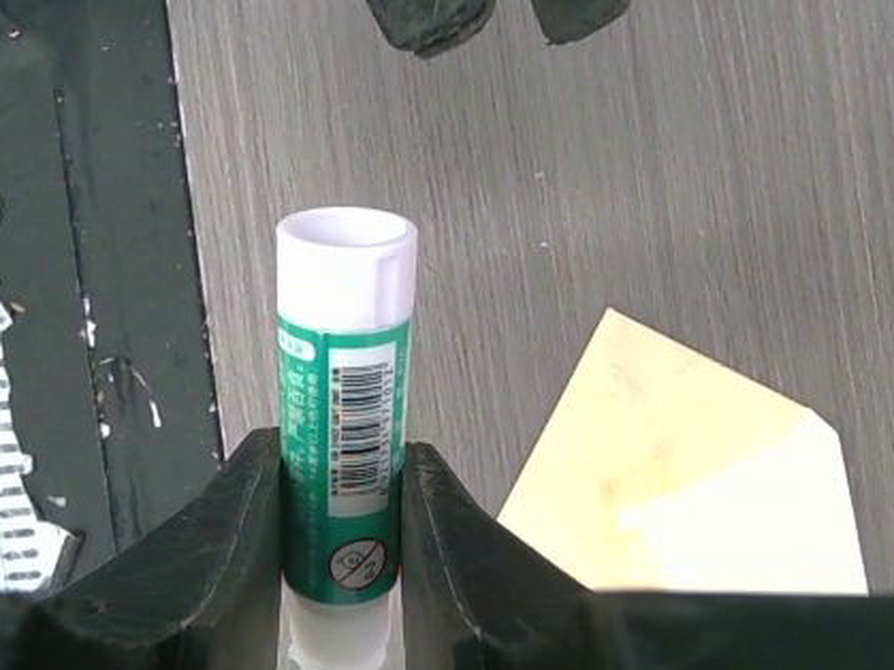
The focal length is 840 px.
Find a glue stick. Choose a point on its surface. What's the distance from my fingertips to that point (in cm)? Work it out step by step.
Where the fingertips would meet: at (341, 458), depth ≈ 14.9 cm
Glue stick: at (346, 261), depth ≈ 10.9 cm
Forward = object depth − fingertip depth = 10.9 − 14.9 = -4.0 cm
Right of the fingertips ≈ 0.1 cm
Down from the fingertips ≈ -3.0 cm
Total distance = √(forward² + right² + down²) = √((-4.0)² + 0.1² + (-3.0)²) = 5.0 cm
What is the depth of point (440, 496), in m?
0.112
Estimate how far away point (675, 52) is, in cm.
41.0
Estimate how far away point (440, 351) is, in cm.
41.9
